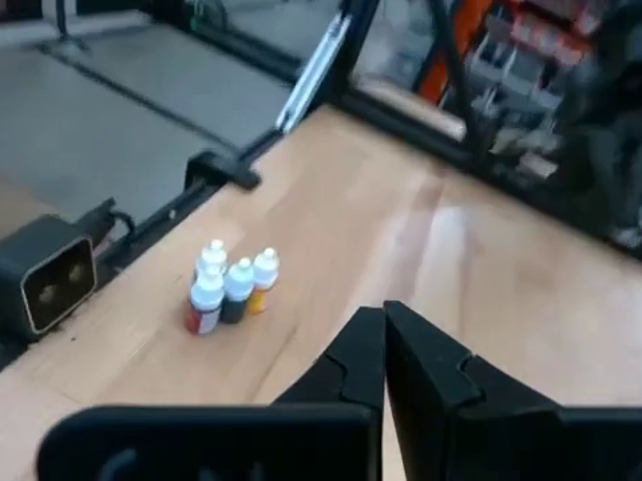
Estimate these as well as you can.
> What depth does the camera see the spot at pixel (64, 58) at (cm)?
200.8cm
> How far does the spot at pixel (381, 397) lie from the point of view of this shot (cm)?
6.0cm
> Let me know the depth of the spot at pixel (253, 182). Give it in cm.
38.6cm
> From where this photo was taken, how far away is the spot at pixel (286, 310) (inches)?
11.8in
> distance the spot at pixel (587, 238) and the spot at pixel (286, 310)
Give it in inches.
17.2in
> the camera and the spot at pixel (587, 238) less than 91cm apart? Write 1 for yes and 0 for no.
1
